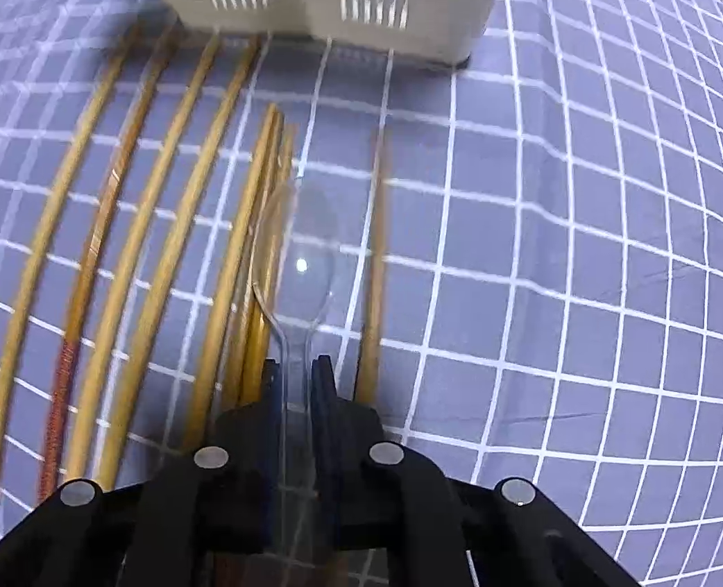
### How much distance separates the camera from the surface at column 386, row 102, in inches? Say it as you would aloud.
seven inches

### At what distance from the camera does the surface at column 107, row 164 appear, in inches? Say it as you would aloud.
six inches

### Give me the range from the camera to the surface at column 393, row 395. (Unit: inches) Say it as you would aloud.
six inches

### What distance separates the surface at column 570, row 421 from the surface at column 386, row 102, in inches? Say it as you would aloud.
six inches

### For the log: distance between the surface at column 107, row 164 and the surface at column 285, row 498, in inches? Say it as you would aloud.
six inches

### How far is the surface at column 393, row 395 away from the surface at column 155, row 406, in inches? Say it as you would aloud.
four inches

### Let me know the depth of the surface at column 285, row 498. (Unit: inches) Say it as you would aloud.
six inches

